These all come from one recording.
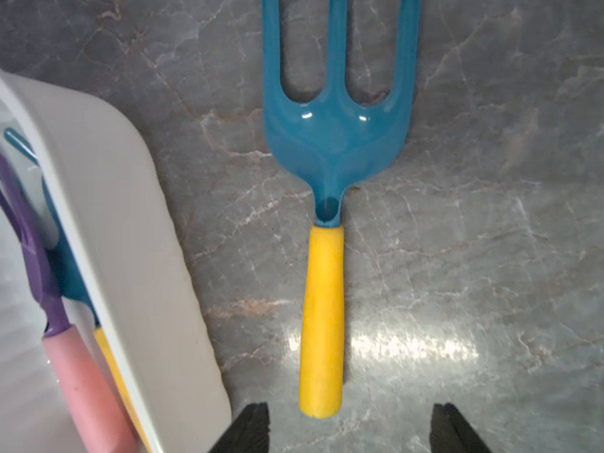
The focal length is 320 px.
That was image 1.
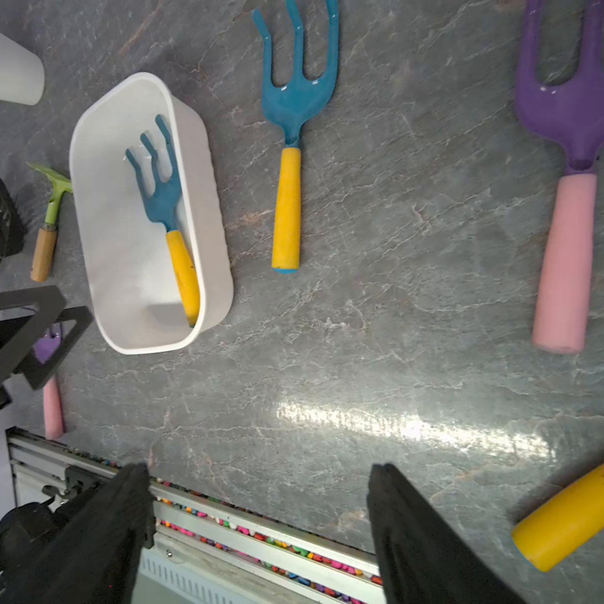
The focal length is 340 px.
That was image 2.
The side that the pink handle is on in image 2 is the right.
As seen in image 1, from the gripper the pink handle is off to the left.
